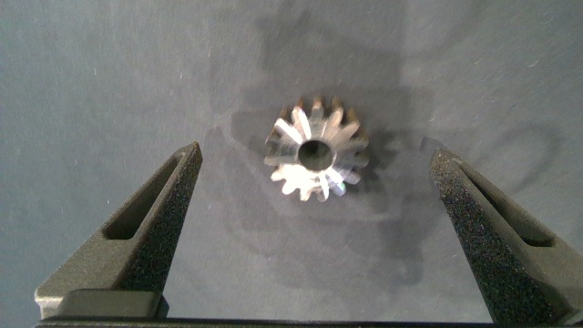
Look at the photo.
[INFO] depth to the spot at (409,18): 12 centimetres.
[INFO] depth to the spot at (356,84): 13 centimetres.
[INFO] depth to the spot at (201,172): 15 centimetres.
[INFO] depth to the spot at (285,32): 13 centimetres.
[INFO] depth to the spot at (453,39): 12 centimetres.
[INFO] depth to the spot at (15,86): 14 centimetres.
